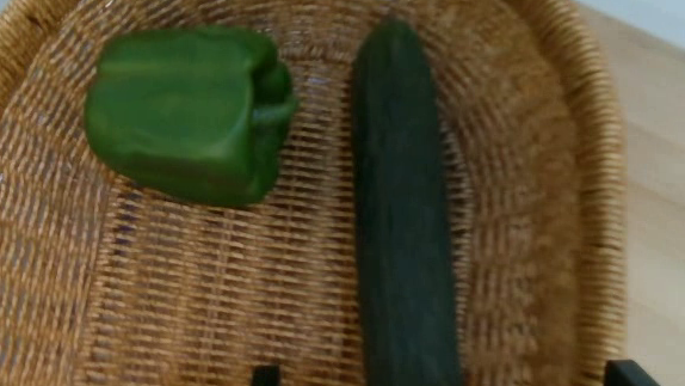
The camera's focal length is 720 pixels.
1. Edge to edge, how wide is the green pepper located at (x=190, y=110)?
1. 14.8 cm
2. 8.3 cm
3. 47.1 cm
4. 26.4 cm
2
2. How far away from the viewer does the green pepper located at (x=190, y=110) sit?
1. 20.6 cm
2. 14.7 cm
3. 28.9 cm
3
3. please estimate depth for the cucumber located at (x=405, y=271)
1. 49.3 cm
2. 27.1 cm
2
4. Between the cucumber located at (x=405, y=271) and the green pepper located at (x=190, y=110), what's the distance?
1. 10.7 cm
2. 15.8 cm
1
